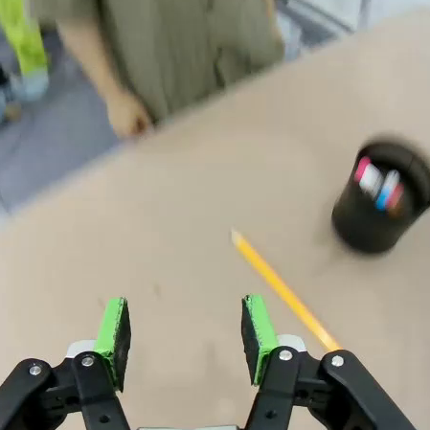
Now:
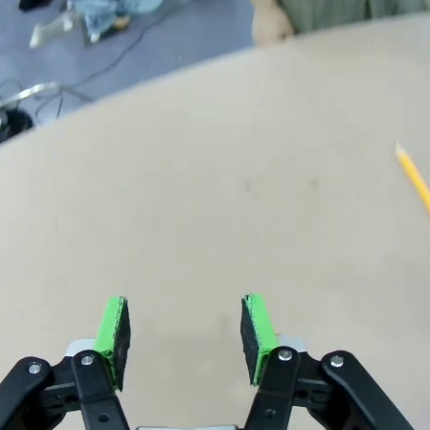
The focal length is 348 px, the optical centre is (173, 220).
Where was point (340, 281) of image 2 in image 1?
[194, 369]
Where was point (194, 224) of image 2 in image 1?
[67, 344]
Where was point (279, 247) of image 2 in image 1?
[137, 352]
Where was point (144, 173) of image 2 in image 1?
[21, 305]
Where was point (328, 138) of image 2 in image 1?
[168, 242]
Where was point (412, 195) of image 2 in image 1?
[252, 276]
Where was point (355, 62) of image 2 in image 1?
[190, 155]
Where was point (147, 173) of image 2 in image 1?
[23, 305]
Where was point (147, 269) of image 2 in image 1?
hidden
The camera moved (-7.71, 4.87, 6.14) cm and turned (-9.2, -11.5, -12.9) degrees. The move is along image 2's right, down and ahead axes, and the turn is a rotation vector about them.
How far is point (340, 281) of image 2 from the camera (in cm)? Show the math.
Match in image 1: (194, 369)
Lens distortion: too large to triangulate
Estimated depth ~ 25.1 cm
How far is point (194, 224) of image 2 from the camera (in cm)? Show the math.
Match in image 1: (67, 344)
Lens distortion: too large to triangulate
Estimated depth ~ 30.1 cm
